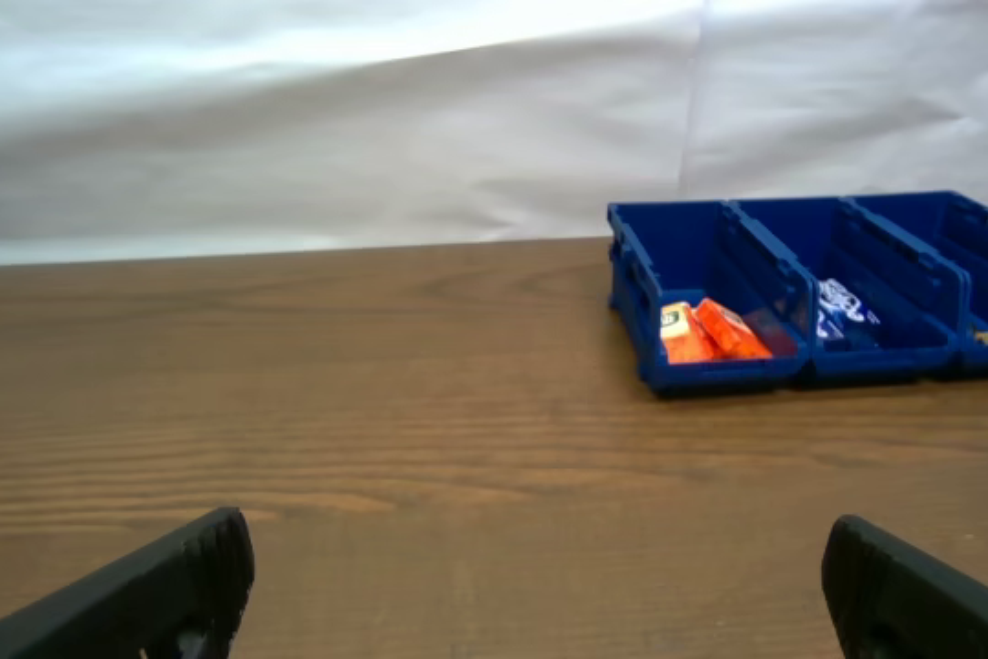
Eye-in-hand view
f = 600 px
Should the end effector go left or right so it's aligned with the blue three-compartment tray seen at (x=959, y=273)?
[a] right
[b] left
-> [a]
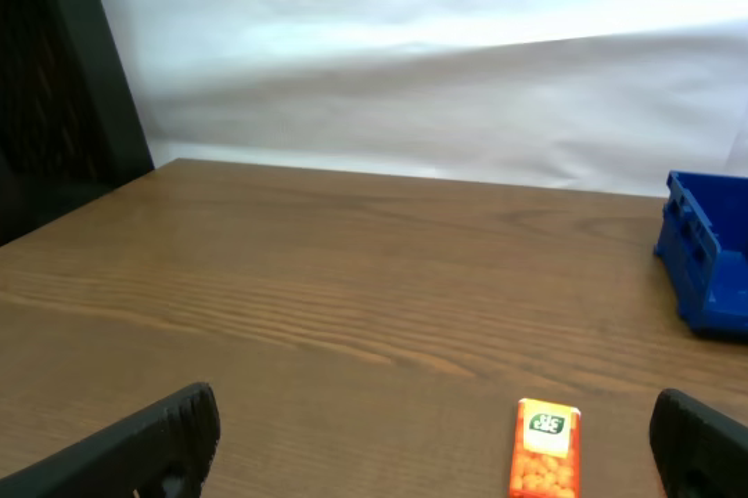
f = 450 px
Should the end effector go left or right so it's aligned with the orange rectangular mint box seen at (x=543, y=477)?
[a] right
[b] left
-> [a]
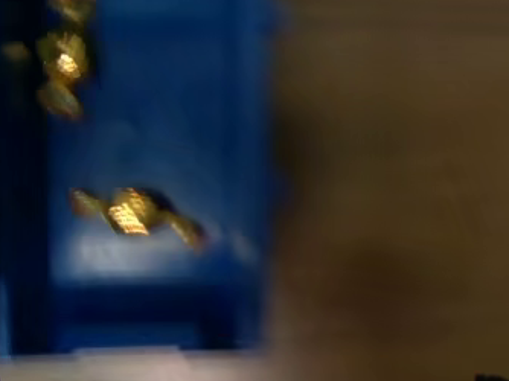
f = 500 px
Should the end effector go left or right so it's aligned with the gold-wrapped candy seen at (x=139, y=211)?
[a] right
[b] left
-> [b]
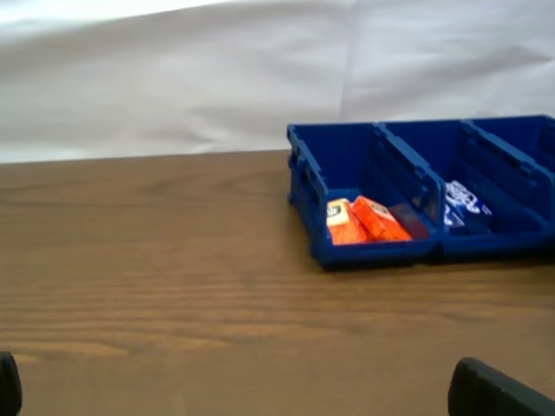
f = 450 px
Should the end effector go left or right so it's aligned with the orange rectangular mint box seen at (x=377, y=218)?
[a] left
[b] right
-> [b]
